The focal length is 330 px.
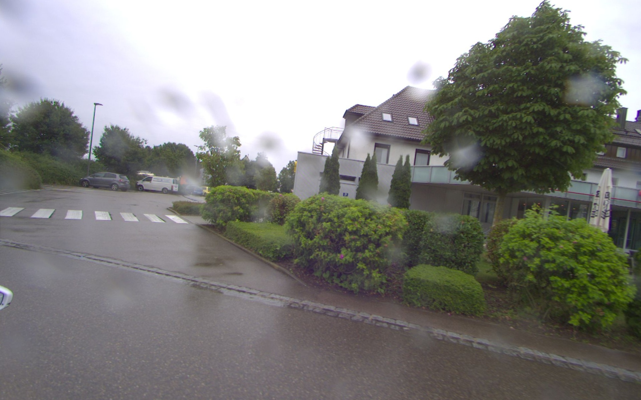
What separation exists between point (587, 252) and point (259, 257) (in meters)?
6.15

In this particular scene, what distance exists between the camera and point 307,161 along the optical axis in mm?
20002

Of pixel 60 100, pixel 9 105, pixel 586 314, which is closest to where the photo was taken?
pixel 586 314

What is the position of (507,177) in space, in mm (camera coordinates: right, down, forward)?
(5086, -821, 9009)

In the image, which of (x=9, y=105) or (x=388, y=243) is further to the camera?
(x=9, y=105)

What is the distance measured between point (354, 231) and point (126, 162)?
3948cm

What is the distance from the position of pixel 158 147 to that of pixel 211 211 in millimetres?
39543

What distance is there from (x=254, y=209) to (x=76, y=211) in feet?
22.3

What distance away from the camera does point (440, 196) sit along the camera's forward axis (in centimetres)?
2044

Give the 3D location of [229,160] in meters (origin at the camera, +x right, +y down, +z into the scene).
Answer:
(-4.65, -2.35, 16.65)

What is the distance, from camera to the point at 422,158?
84.5 feet

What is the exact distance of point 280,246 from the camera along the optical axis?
756 cm

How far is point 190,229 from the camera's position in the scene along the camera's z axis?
1074 cm

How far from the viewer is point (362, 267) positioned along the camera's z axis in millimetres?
5742

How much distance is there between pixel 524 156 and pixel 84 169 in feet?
127

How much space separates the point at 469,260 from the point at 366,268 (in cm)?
248

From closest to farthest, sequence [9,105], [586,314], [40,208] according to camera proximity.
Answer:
[586,314] → [40,208] → [9,105]

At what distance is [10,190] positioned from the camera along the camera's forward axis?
1675 cm

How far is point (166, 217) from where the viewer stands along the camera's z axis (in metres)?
12.9

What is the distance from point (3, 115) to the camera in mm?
14240

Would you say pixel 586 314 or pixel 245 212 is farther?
pixel 245 212

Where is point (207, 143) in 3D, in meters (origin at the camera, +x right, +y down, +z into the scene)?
(-5.72, -3.14, 16.41)

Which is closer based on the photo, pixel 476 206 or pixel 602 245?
pixel 602 245
